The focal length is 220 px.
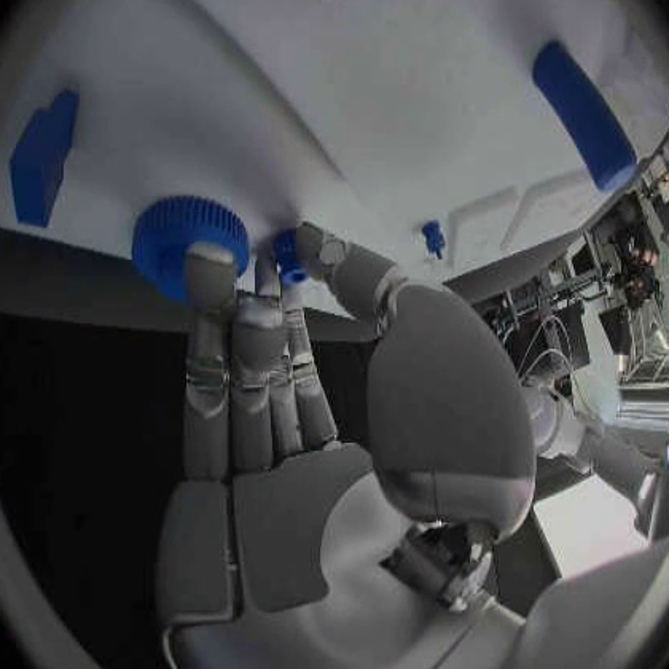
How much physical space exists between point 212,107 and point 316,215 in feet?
0.227

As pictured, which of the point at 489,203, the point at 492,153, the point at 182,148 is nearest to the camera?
the point at 182,148

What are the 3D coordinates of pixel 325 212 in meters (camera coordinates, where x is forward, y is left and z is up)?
(0.108, 0.005, 0.052)

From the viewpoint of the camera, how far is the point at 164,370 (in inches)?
9.36

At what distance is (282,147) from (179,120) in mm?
38

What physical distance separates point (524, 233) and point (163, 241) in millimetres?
294

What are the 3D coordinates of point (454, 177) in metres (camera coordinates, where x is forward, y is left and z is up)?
(0.093, -0.064, 0.067)

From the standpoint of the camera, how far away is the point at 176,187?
66 millimetres

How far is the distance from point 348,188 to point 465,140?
58 mm

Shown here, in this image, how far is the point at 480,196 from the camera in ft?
0.362

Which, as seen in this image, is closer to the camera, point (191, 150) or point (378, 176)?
point (191, 150)

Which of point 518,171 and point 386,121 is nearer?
point 386,121

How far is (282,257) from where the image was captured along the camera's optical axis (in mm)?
113

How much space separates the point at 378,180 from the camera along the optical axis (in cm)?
8.6

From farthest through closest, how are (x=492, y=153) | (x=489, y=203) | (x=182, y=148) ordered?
(x=489, y=203) > (x=492, y=153) > (x=182, y=148)

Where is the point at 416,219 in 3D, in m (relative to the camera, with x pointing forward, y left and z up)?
(0.128, -0.054, 0.061)

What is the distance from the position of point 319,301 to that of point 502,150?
0.660ft

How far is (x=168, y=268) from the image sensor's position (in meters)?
0.075

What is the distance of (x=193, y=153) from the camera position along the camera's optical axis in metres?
0.057

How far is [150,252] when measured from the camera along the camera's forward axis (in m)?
0.073

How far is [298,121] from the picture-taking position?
0.059 m

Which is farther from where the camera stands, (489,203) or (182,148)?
(489,203)

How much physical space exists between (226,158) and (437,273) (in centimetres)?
23.9
